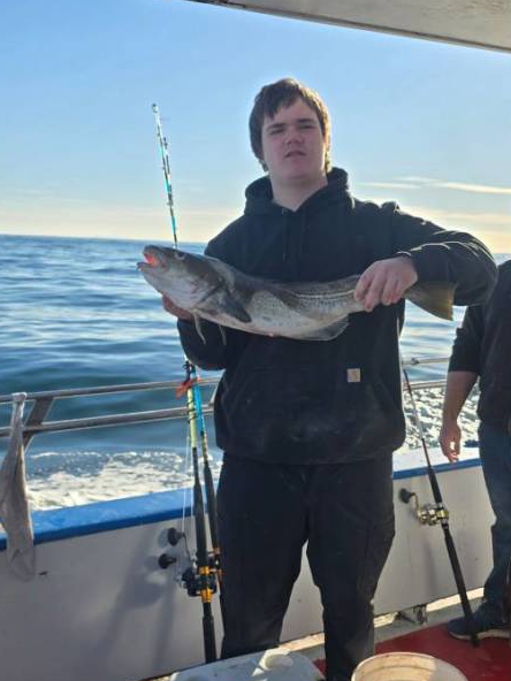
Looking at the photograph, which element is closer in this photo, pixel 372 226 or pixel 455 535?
pixel 372 226

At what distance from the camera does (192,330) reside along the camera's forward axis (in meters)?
2.70

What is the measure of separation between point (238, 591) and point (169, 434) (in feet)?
22.2

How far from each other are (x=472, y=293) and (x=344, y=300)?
46cm

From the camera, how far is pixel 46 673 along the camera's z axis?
9.81 ft

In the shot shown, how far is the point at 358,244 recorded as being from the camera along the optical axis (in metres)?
2.62

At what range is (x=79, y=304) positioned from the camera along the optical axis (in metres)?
17.0

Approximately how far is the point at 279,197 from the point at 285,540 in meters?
1.23

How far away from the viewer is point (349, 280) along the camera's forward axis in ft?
8.02

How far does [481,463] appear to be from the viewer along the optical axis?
3.70 meters

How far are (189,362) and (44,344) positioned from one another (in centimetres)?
961

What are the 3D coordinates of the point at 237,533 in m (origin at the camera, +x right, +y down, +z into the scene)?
(-0.06, 0.66, 2.48)

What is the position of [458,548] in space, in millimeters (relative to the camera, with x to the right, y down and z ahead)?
(1107, 1128, 3880)

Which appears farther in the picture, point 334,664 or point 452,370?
point 452,370

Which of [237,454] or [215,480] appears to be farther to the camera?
[215,480]

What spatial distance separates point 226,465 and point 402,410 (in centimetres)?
66

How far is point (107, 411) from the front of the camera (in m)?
9.51

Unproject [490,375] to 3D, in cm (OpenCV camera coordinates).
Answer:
(117, 17, 352)

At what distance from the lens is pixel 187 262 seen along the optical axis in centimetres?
256

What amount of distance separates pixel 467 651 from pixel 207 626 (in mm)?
1510

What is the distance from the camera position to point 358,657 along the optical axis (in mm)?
2537
